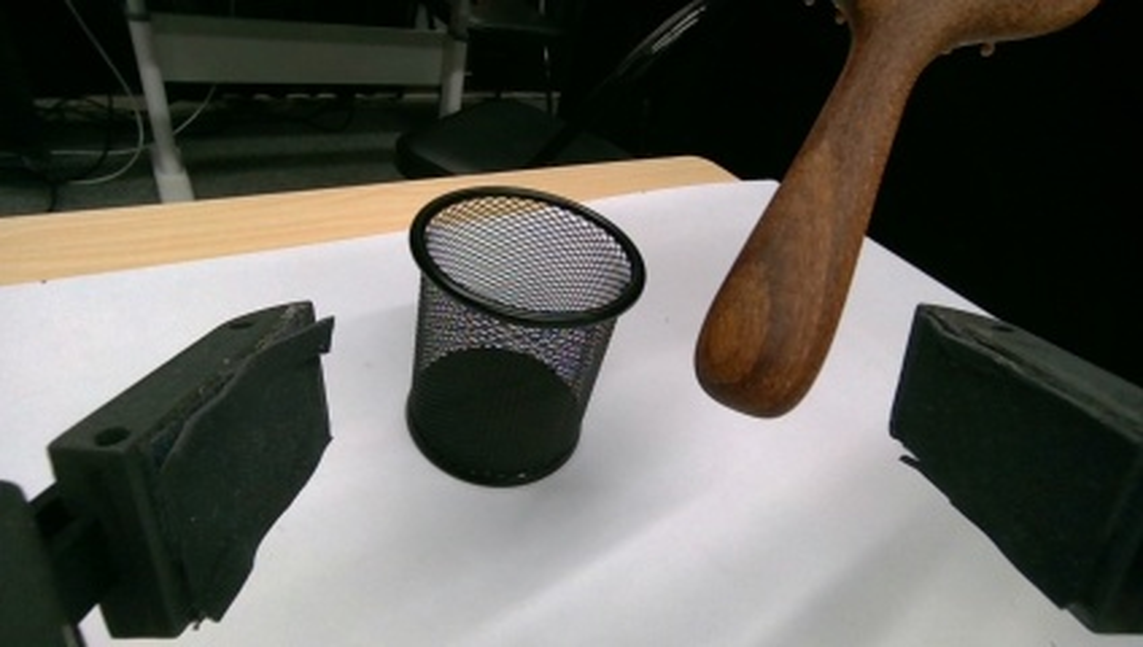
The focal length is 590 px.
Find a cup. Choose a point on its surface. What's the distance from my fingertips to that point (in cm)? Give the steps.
Where the fingertips would meet: at (623, 334), depth ~ 11.2 cm
Cup: at (535, 276), depth ~ 27.6 cm
Ahead = object depth - fingertip depth = 27.6 - 11.2 = 16.4 cm
Right of the fingertips ~ -2.7 cm
Down from the fingertips ~ -2.5 cm
Distance = sqrt(ahead**2 + right**2 + down**2) = sqrt(16.4**2 + (-2.7)**2 + (-2.5)**2) = 16.8 cm
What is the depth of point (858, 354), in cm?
39.7
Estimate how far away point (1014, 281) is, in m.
0.712
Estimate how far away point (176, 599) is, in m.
0.064
